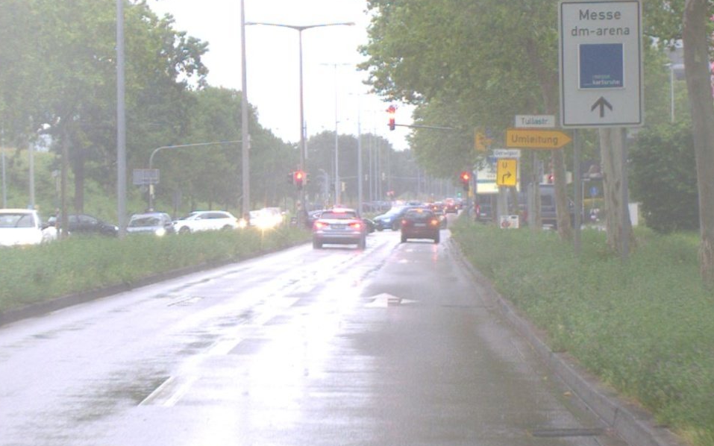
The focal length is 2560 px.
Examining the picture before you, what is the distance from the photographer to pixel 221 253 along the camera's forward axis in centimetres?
5711

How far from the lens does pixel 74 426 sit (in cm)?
1617

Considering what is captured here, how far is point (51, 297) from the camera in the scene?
32.6m

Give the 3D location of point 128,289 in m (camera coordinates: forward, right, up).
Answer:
(38.81, -3.48, -1.01)

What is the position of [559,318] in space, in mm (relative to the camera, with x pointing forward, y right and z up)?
(26103, 2066, -965)

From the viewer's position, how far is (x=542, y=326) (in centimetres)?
2757

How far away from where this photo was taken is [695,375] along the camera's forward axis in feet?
48.9

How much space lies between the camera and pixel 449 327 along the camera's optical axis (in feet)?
90.6

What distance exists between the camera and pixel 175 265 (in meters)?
47.6

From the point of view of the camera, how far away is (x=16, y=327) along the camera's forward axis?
2740 cm

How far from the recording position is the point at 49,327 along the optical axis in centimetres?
2746

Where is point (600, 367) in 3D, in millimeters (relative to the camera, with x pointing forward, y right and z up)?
(19606, 1864, -1097)
